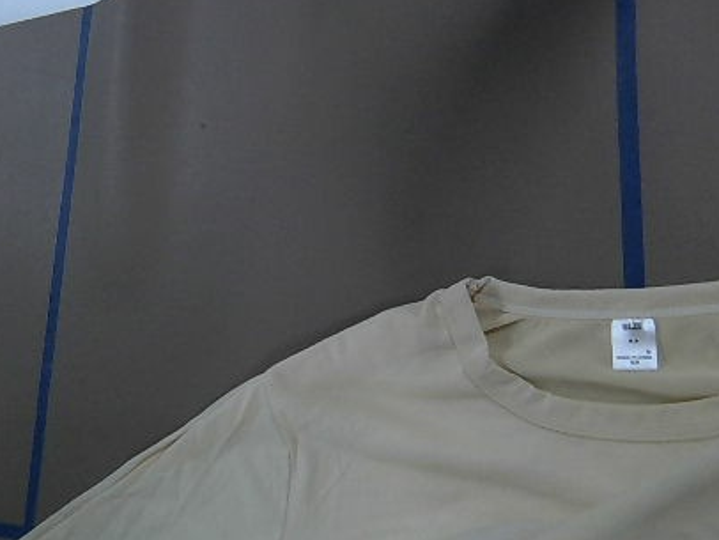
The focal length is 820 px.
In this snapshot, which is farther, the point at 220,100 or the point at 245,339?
the point at 220,100

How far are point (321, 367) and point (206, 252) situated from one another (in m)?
0.118

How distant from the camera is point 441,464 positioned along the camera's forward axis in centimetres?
45.0

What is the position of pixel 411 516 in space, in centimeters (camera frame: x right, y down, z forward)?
(2.8, 13.3, 45.0)

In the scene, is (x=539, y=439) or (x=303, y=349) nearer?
(x=539, y=439)

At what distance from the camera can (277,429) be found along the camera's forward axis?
49.3 centimetres

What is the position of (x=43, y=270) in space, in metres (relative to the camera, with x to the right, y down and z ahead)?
(-0.235, 0.000, 0.596)

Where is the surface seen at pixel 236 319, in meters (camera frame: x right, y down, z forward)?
(-0.079, 0.032, 0.521)

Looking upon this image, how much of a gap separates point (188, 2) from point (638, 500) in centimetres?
43.8

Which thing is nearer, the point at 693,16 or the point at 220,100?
the point at 693,16

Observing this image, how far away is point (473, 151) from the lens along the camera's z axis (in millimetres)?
477

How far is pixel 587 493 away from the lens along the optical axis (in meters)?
0.413

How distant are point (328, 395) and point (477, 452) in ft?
0.303

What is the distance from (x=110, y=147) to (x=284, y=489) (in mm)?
281

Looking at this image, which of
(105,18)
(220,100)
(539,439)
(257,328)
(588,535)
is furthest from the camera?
(105,18)

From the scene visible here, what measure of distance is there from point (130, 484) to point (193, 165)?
217 mm

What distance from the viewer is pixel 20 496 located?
0.567 meters

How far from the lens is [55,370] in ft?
1.885

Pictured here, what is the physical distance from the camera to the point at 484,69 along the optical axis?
0.483 m

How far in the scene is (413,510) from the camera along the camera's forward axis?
45.0cm

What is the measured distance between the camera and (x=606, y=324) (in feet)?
1.408

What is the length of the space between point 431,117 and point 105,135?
0.255 metres

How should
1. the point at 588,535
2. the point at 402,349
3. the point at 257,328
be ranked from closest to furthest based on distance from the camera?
the point at 588,535 < the point at 402,349 < the point at 257,328
